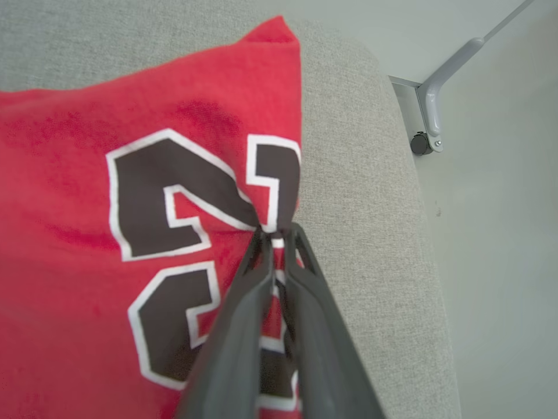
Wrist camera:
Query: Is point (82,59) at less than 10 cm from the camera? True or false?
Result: False
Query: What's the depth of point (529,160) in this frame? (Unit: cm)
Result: 76.2 cm
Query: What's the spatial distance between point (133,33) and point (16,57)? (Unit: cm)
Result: 7.2 cm
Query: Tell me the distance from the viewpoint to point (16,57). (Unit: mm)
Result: 154 mm
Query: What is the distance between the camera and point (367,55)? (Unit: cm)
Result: 29.9 cm
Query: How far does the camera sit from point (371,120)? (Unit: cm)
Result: 25.3 cm
